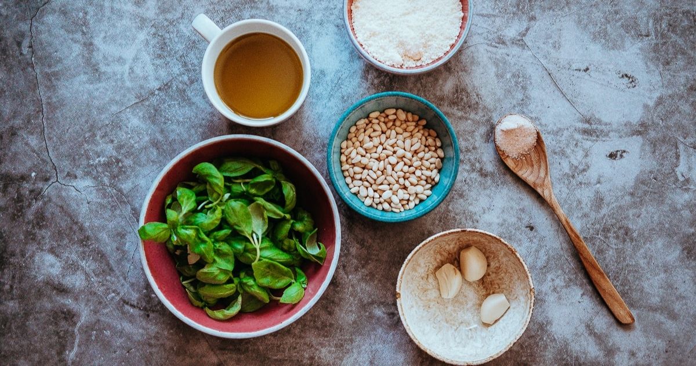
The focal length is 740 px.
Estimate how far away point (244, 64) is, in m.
0.611
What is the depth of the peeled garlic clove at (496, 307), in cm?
65.1
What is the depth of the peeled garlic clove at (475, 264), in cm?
65.4
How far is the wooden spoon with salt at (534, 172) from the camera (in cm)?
67.1
